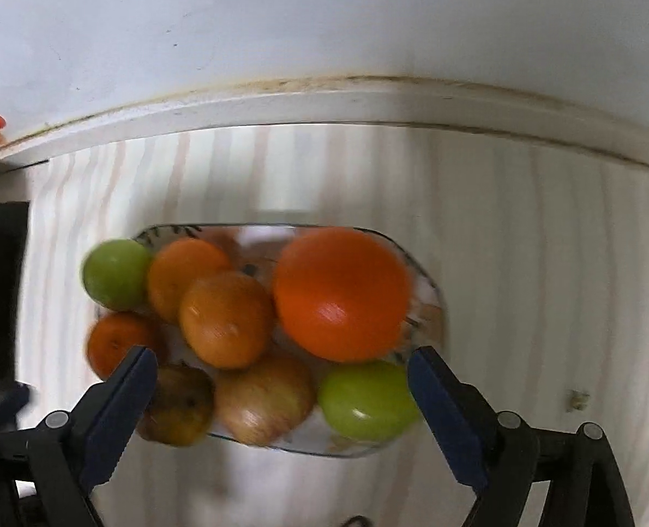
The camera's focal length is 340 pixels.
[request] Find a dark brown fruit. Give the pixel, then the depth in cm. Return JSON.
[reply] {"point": [180, 404], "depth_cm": 16.8}
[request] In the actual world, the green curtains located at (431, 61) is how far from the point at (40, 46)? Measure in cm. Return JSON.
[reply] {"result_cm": null}
